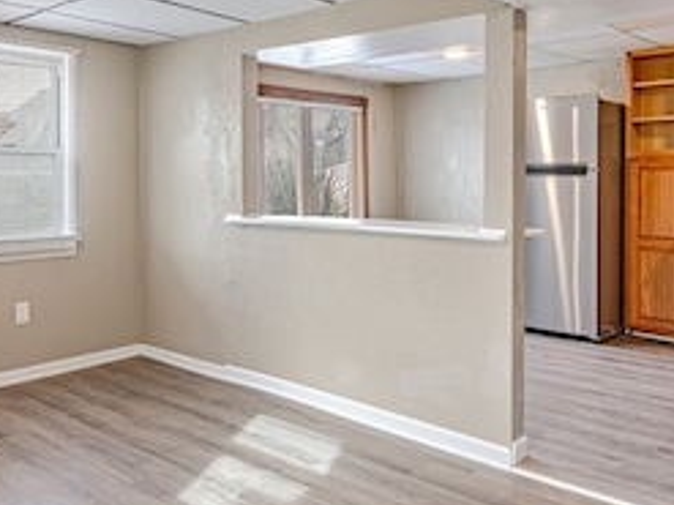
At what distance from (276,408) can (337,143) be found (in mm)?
3394

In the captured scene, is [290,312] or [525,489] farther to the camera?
[290,312]

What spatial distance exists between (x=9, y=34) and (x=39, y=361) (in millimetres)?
2085

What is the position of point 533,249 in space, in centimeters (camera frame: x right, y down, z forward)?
(154, -7, 607)

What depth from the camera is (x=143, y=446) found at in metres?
3.43

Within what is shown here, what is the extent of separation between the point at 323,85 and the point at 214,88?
2162mm

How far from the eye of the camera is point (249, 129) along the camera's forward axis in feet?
14.4

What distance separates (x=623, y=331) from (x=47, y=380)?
4.52m

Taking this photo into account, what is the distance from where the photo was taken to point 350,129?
22.8ft

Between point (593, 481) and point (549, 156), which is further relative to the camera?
point (549, 156)

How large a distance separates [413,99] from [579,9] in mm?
4165

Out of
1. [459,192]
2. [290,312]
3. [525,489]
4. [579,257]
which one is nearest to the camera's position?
[525,489]

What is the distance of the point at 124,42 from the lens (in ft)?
15.2

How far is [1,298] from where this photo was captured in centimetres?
421

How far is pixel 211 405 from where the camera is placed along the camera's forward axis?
4070mm

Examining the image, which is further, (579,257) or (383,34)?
(579,257)

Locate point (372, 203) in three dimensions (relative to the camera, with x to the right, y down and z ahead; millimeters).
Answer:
(304, -528, 7143)

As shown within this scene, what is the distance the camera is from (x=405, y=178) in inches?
293

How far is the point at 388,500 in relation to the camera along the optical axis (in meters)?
3.02

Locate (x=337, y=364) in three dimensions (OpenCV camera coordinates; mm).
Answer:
(-33, 591, 4052)

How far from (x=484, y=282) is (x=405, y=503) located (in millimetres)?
1043

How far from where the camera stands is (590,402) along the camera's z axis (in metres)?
4.38

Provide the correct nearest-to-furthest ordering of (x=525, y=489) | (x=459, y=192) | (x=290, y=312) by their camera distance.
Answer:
(x=525, y=489) < (x=290, y=312) < (x=459, y=192)
